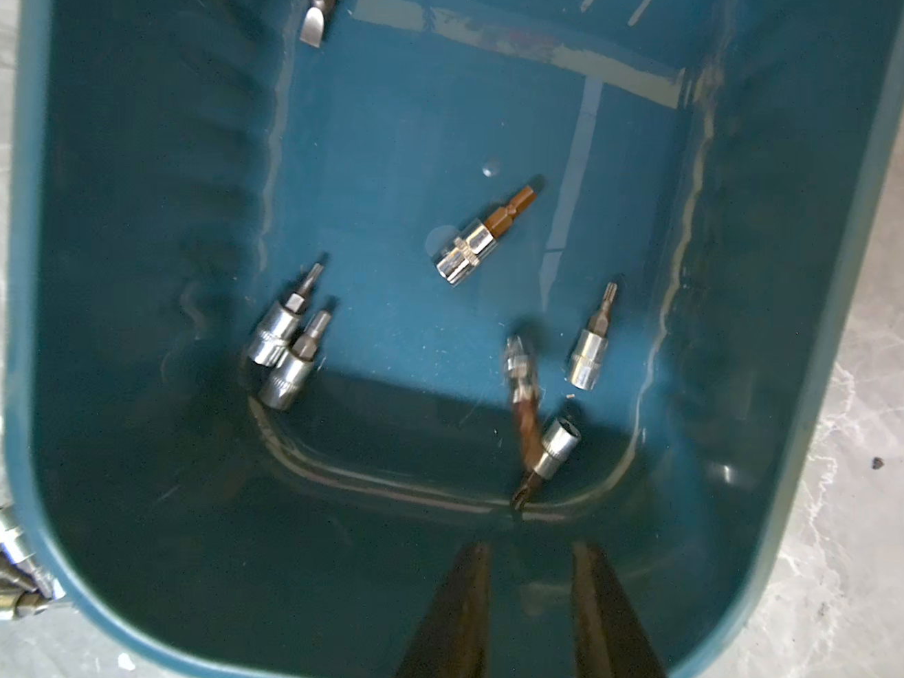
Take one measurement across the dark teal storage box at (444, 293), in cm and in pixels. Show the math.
True size ≈ 16.7 cm
Edges: (10, 289), (849, 298)
Size in the image = √((849 − 10)² + (298 − 289)²) = 839 px
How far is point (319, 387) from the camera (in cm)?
15.8
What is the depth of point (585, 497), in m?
0.16
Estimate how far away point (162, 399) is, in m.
0.12
